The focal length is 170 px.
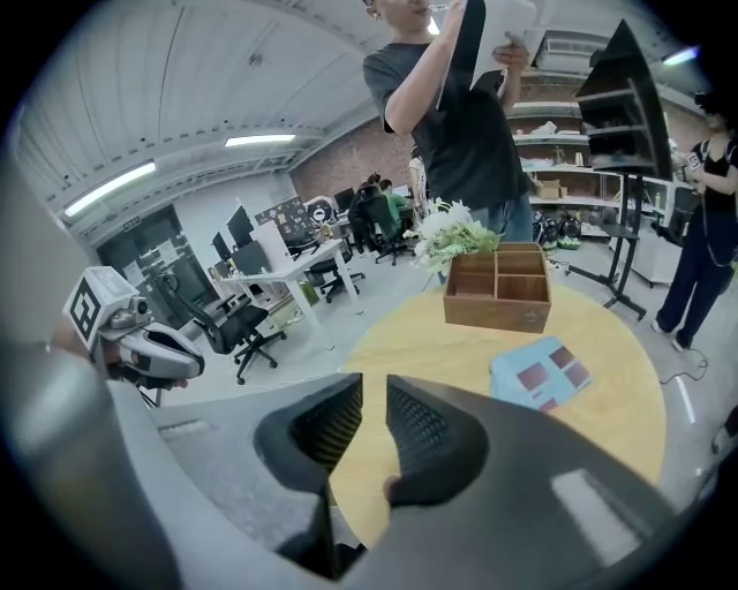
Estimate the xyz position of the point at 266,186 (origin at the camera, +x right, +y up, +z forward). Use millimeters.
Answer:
(-2826, 2767, 3797)

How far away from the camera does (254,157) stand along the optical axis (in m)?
2.625

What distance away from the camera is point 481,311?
0.294m

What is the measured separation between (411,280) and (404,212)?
1209mm

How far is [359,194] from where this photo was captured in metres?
2.327

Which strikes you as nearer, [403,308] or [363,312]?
[403,308]

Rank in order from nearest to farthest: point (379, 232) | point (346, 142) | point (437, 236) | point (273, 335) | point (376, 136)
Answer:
point (437, 236) → point (273, 335) → point (379, 232) → point (376, 136) → point (346, 142)

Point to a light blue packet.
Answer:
(540,373)

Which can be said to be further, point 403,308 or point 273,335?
point 273,335

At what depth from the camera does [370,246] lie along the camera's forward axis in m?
3.101

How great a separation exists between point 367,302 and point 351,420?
181.7 cm

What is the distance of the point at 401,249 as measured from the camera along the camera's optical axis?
280.0 cm

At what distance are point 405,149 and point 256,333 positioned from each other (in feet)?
12.002

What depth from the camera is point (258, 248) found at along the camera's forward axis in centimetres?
104.1

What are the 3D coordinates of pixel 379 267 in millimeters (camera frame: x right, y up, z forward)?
(100, 341, 2641)

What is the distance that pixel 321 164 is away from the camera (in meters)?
3.586

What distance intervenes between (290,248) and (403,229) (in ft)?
5.889

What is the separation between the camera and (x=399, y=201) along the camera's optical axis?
93.44 inches
